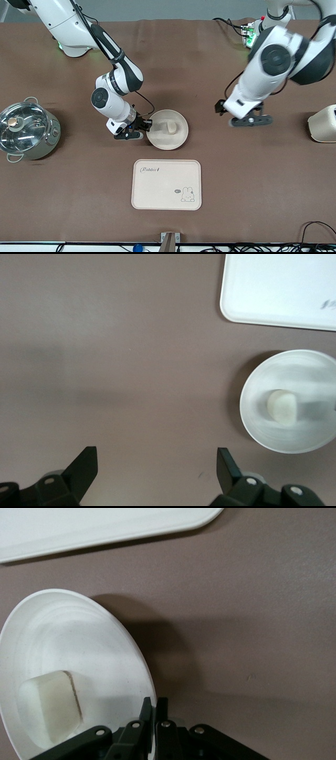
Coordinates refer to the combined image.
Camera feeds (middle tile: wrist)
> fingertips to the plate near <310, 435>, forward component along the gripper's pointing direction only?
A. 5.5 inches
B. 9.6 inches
B
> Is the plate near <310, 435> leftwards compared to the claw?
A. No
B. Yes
A
